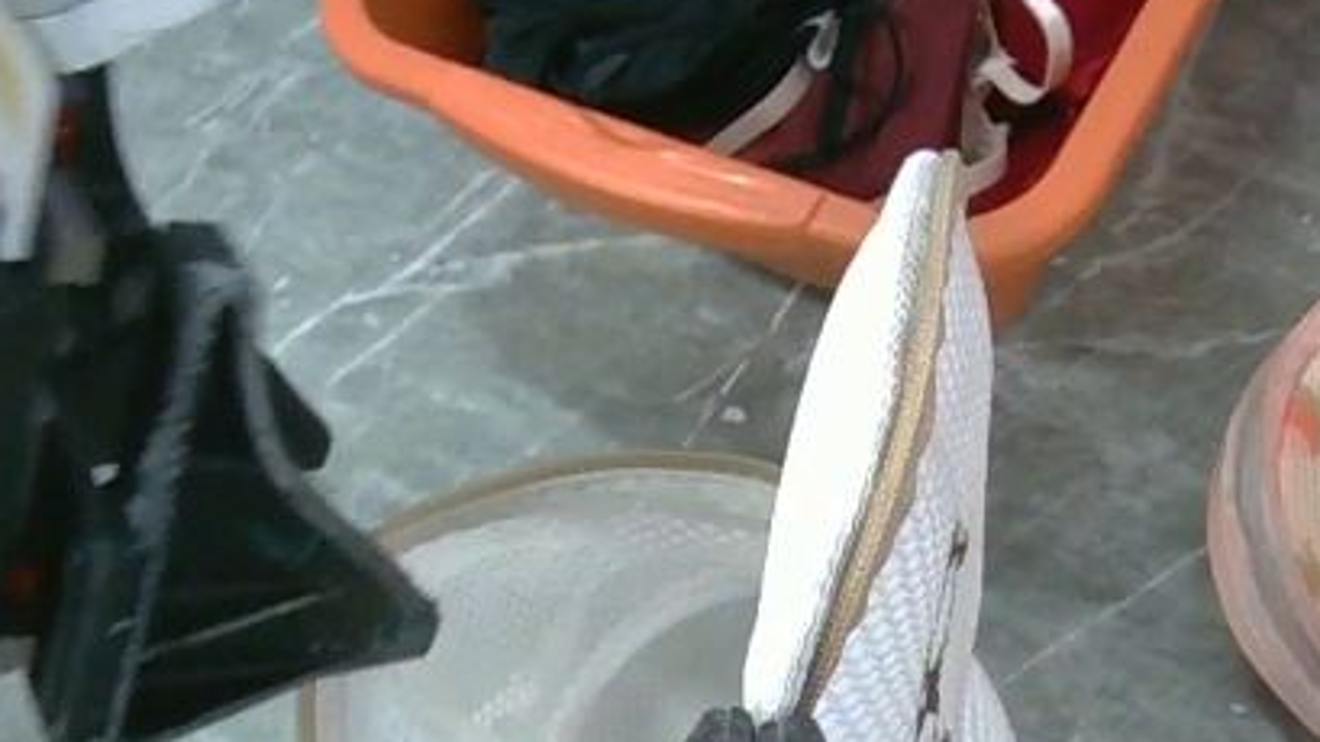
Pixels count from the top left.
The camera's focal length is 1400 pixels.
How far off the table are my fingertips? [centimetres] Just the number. 30.0
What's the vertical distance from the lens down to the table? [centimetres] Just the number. 44.3
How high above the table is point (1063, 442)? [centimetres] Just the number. 0.0
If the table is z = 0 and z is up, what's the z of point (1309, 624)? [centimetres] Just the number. 3.7
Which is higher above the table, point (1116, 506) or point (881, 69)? point (881, 69)
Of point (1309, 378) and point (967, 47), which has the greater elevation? point (967, 47)
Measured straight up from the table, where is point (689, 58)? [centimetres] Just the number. 9.7
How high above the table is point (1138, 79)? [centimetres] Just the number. 10.7
